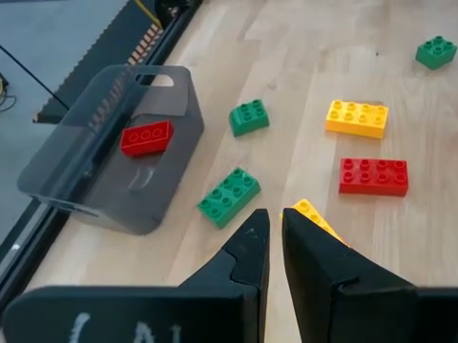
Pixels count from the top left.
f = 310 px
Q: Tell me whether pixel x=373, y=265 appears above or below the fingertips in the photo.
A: below
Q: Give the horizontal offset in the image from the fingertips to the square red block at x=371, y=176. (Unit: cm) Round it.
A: right 11
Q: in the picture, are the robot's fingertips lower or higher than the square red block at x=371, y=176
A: lower
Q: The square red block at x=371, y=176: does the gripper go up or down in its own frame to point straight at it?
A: down
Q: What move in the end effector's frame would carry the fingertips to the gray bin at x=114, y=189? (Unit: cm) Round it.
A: left 18, down 9, forward 26
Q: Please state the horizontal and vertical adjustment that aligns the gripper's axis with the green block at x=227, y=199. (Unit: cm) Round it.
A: left 3, down 8
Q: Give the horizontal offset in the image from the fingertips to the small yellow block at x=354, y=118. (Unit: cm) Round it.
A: right 11
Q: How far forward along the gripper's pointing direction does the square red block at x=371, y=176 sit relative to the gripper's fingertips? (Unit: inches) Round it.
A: 7
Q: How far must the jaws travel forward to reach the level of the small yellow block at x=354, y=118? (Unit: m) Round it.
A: 0.25
